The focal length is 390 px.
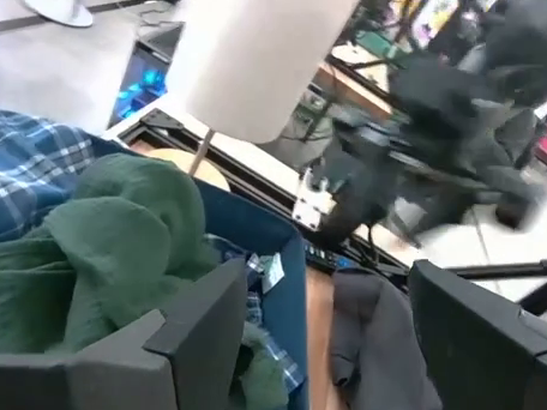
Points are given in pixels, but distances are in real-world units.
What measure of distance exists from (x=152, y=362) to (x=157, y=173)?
280 millimetres

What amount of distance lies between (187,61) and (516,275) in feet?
2.019

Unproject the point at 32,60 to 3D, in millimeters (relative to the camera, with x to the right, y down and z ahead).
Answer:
(-1348, -811, 2261)

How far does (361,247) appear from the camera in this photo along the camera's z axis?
700mm

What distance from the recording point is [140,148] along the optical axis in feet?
2.068

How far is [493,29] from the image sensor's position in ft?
0.885

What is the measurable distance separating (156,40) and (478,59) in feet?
6.078

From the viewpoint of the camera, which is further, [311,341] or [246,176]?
[246,176]

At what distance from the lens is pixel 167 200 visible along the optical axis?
32.5cm

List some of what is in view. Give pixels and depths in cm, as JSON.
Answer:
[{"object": "green garment", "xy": [115, 243], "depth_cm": 27.2}]

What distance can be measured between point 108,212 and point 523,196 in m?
0.291

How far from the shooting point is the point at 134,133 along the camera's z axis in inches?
25.38

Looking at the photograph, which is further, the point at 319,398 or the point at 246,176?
the point at 246,176

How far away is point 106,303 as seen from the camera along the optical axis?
253mm

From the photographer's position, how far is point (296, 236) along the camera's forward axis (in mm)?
497

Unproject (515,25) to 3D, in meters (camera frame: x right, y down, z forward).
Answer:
(0.165, -0.122, 0.255)

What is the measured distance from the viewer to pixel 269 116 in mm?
472
